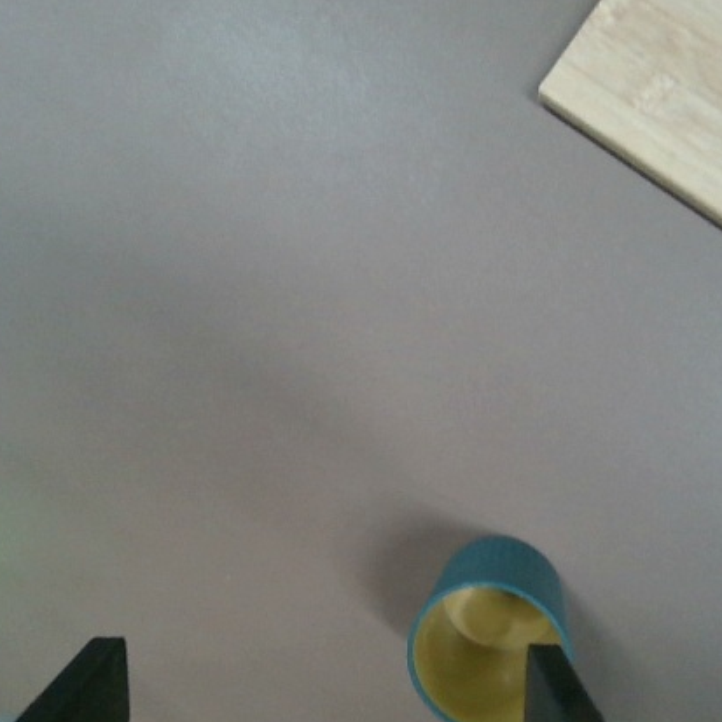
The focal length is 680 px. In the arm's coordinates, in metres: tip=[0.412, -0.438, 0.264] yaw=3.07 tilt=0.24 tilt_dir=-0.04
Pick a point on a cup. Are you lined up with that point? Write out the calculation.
Cup: pixel (495, 603)
Going straight down, the gripper lands at: (457, 480)
Error right in the picture ≈ 0.025 m
Error up in the picture ≈ -0.078 m
Picture right, in the arm's axes = (cos(yaw), sin(yaw)) = (cos(3.07), sin(3.07)) = (-0.997, 0.072)
Picture up, in the arm's axes = (-sin(yaw), cos(yaw)) = (-0.072, -0.997)
Move = error right × picture right + error up × picture up = 0.025 × (-0.997, 0.072) + (-0.078) × (-0.072, -0.997) = (-0.019, 0.080) m
New position = tip + move = (0.412, -0.438) + (-0.019, 0.080) = (0.393, -0.358) m
Distance to move = √((-0.019)² + 0.080²) = 0.082 m
Lined up (within 0.02 m)? 0.082 ≥ 0.02, so no
